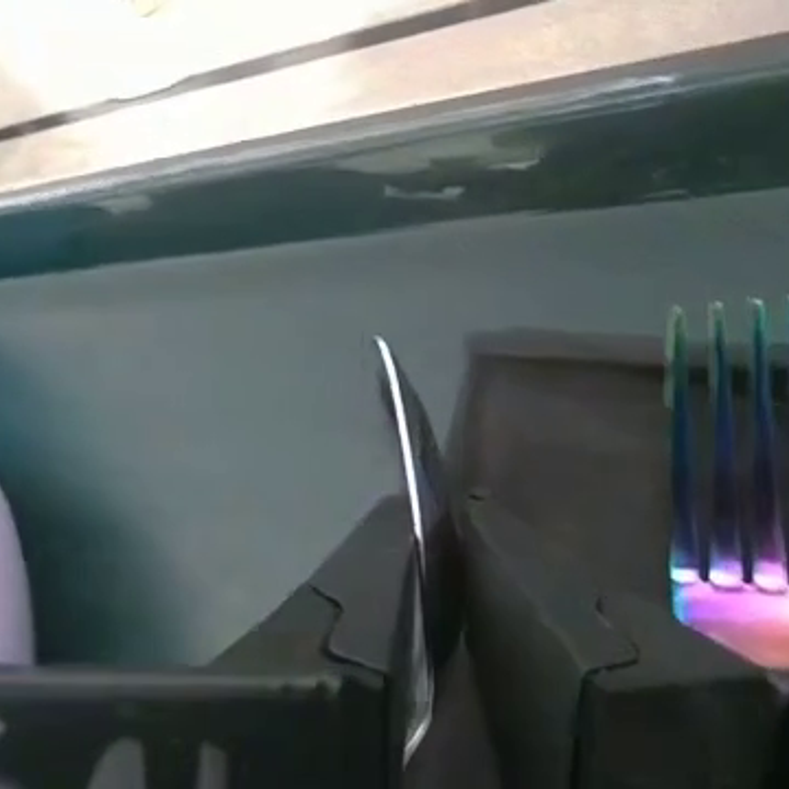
Is the right half of the image free of the fork located at 737,472?
No.
If you read the photo like a line of English text, does the fork located at 737,472 come after or before the middle?
After.
